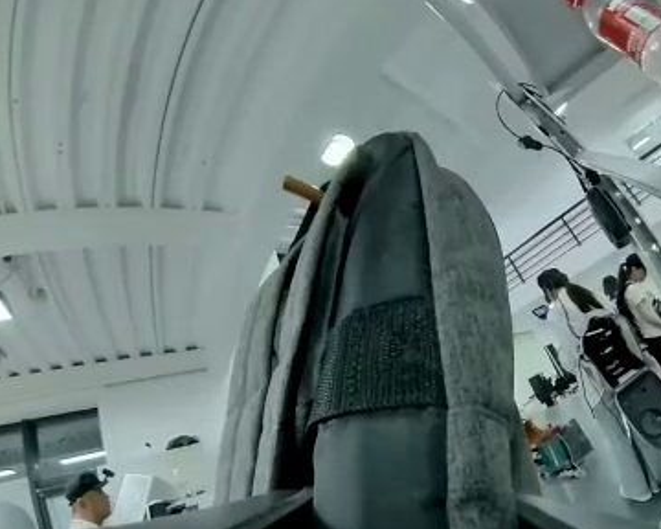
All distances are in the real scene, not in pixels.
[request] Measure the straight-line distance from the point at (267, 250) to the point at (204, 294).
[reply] 0.78 meters
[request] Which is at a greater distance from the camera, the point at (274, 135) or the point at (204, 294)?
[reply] The point at (204, 294)
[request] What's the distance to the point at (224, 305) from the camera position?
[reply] 2.42 meters
